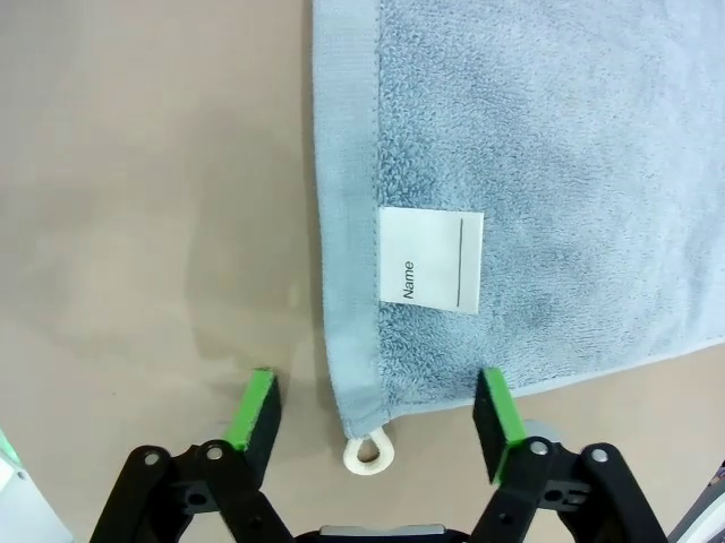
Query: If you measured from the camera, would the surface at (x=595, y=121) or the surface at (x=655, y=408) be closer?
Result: the surface at (x=595, y=121)
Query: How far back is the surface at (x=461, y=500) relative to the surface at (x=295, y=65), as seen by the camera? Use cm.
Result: 8.8 cm
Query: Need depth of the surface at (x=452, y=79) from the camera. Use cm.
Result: 11.2 cm
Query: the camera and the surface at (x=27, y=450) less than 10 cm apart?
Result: no
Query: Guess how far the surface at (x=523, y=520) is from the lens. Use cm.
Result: 6.9 cm
